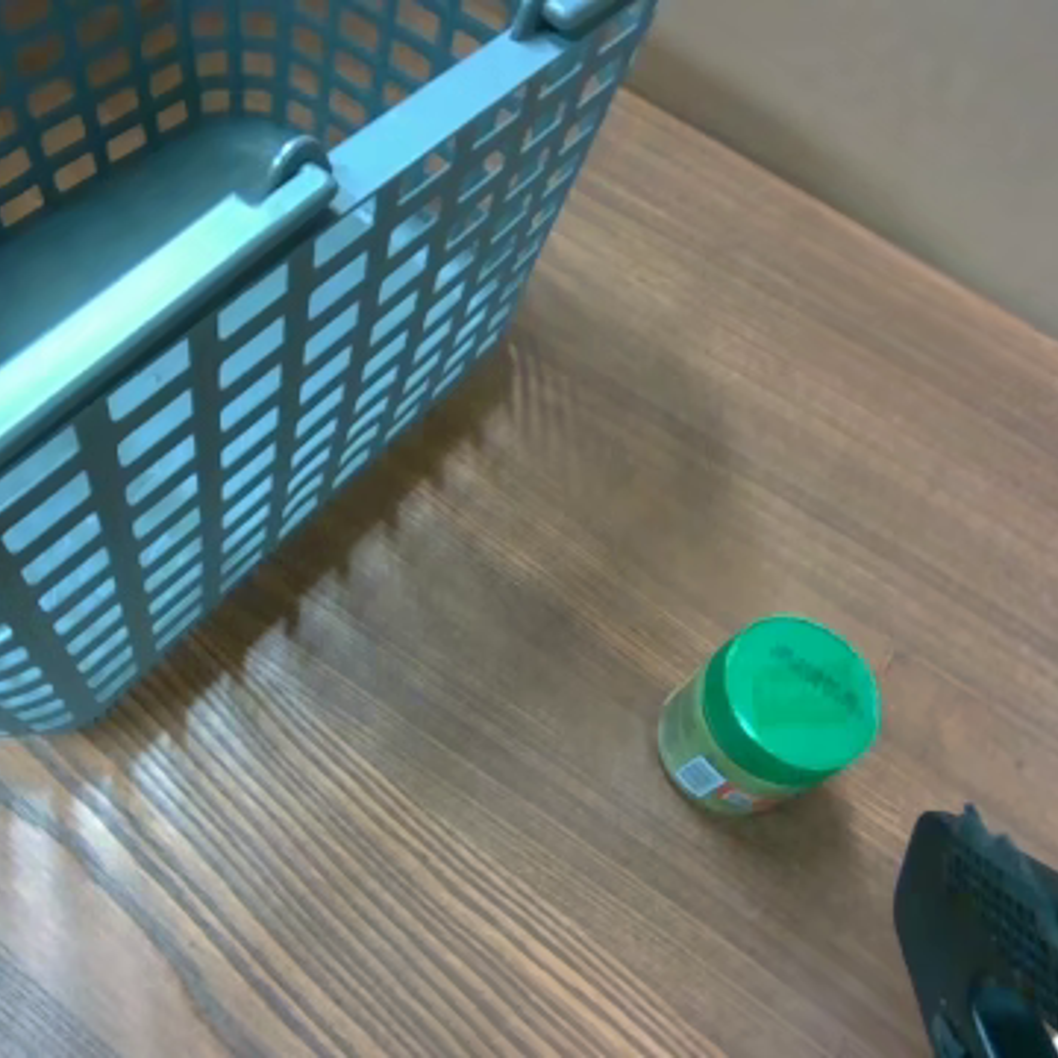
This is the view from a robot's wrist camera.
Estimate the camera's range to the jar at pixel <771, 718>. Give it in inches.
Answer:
I'd estimate 14.7 inches.
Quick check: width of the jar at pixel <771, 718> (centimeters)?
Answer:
Roughly 6.2 centimeters.
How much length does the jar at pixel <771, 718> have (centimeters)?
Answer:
Somewhere around 9.7 centimeters.
